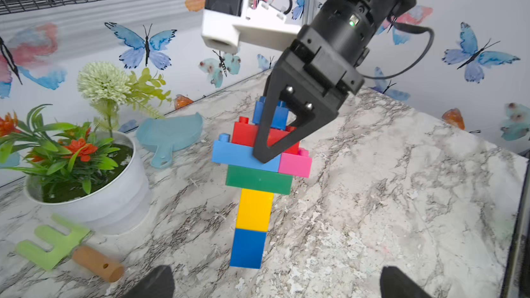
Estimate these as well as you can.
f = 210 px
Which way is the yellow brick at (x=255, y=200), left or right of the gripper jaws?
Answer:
left
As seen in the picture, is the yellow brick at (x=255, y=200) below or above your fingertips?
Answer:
above
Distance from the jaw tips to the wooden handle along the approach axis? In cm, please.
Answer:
14.5
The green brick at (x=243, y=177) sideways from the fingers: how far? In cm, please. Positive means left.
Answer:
+2.8
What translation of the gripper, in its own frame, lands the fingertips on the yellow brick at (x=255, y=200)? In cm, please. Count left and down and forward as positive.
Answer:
[+1.7, +4.1, +10.0]
